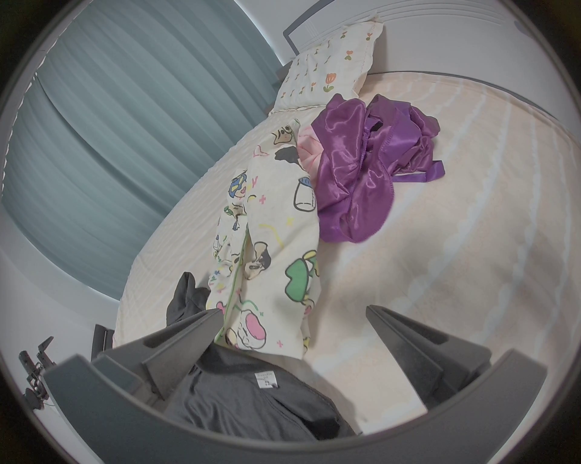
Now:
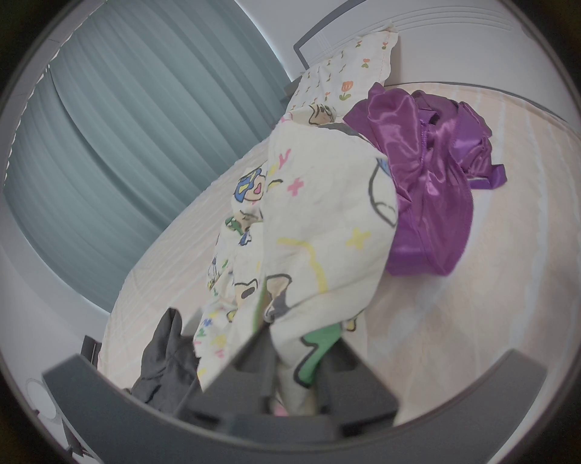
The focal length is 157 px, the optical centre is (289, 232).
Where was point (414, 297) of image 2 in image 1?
[339, 255]
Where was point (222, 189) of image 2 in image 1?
[219, 176]
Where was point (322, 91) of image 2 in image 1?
[309, 81]
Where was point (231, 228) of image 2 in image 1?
[228, 213]
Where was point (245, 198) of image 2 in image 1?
[235, 195]
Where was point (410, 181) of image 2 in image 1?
[348, 179]
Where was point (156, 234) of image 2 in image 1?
[158, 220]
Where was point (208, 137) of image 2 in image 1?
[203, 125]
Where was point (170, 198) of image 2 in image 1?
[169, 186]
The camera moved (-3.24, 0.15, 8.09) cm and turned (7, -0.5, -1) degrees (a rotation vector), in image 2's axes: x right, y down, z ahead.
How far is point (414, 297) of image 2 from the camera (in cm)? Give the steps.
Match in image 1: (339, 255)
Lens distortion: too large to triangulate
Depth ≈ 9.0 cm
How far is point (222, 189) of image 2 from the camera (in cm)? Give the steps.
Match in image 1: (219, 176)
Lens distortion: too large to triangulate
Depth ≈ 59.1 cm
